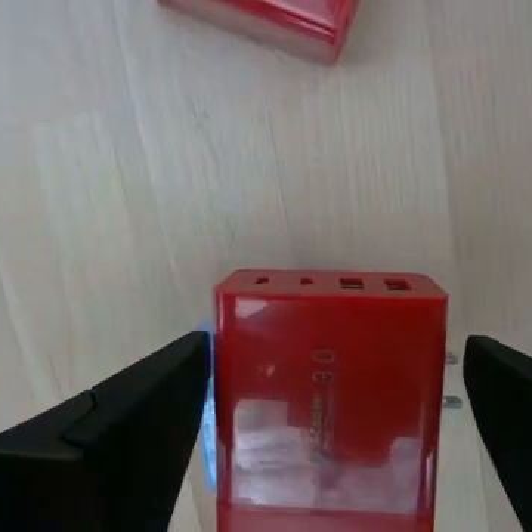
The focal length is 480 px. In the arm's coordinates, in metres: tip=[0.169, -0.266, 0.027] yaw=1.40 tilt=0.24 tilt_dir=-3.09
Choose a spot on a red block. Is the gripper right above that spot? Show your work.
Red block: at (330, 392)
Where the gripper would land: (335, 354)
Offset right in the image ≈ -0.002 m
Offset up in the image ≈ -0.002 m
Image right, in the arm's axes = (cos(yaw), sin(yaw)) = (cos(1.40), sin(1.40)) = (0.170, 0.985)
Image up, in the arm's axes = (-sin(yaw), cos(yaw)) = (-0.985, 0.170)
Move = offset right * image right + offset up * image up = -0.002 * (0.170, 0.985) + (-0.002) * (-0.985, 0.170) = (0.002, -0.002) m
Goal = tip + move = (0.169, -0.266) + (0.002, -0.002) = (0.171, -0.268) m
Distance to move = sqrt(0.002^2 + (-0.002)^2) = 0.003 m
Lined up (within 0.02 m)? 0.003 < 0.02, so yes
